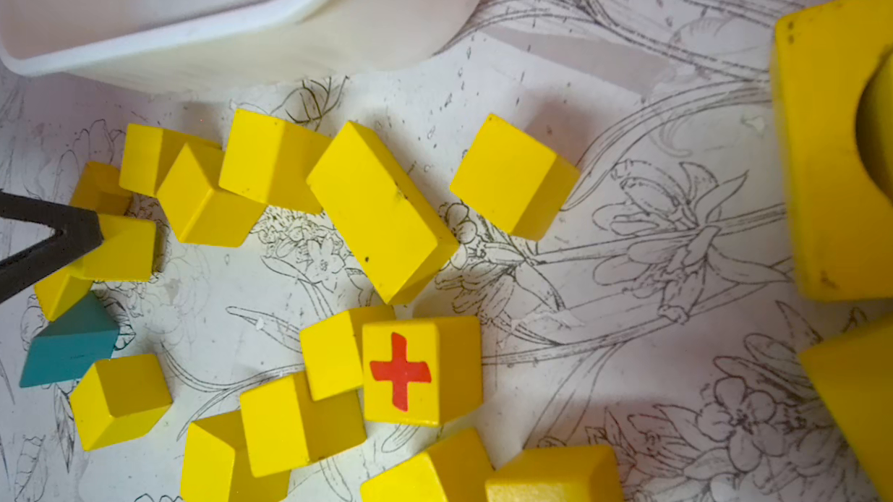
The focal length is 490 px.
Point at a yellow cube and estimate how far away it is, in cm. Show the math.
Location: (400, 241)
Opposite edges: (344, 238), (415, 185)
Apparent size = sqrt((415 - 344)**2 + (238 - 185)**2) = 89 px
Actual size ~ 3.2 cm
Distance from the camera = focal length * actual size / apparent size = 490 * 3.2 / 89 = 17.6 cm
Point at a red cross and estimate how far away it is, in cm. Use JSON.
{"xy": [400, 371], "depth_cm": 14.8}
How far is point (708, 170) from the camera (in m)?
0.137
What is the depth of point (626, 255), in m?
0.146
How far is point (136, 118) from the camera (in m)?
0.282
